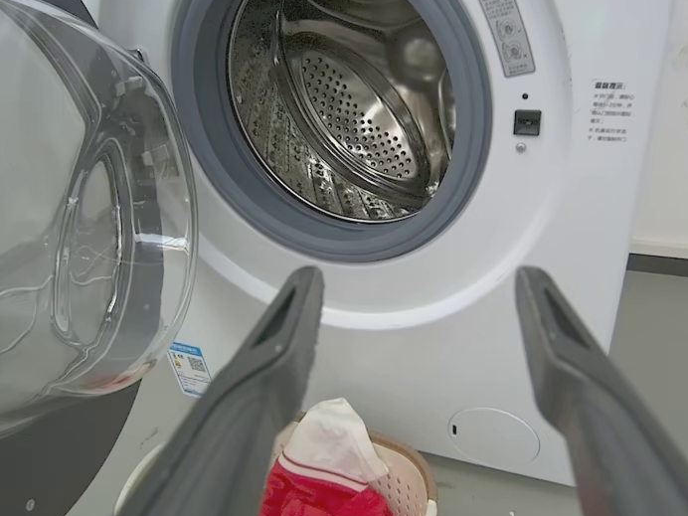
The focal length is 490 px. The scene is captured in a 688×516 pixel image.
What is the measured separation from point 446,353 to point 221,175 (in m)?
0.331

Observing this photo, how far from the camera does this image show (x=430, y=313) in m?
0.541

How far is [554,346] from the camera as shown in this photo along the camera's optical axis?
0.086 meters

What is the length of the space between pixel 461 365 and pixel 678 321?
0.570 meters

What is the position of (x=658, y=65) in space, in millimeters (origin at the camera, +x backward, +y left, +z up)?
(-330, -230, 143)

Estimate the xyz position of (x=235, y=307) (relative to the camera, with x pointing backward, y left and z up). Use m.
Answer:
(-0.661, 0.139, -0.064)

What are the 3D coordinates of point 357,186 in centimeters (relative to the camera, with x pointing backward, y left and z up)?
(-90.8, -2.5, 13.3)

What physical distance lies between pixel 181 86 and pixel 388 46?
395 millimetres

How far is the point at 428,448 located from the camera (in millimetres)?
658

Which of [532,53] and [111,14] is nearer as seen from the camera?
[532,53]

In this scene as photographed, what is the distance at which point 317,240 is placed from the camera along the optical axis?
0.577 m

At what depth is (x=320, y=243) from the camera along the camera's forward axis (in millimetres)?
574

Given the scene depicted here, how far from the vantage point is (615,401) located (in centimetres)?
7.4

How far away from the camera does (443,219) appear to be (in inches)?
19.20

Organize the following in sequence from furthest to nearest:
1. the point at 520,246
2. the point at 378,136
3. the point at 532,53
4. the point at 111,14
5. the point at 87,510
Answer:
the point at 378,136
the point at 87,510
the point at 111,14
the point at 520,246
the point at 532,53

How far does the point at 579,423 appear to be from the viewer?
76 millimetres

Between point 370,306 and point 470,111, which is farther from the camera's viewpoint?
point 370,306

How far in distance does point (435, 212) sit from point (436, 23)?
17.4cm

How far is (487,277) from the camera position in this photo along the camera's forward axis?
1.619 feet

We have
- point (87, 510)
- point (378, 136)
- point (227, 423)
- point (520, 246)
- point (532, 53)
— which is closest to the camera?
point (227, 423)

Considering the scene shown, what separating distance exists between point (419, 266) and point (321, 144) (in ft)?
1.490

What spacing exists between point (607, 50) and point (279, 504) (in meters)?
0.570

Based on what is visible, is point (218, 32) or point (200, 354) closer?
point (218, 32)
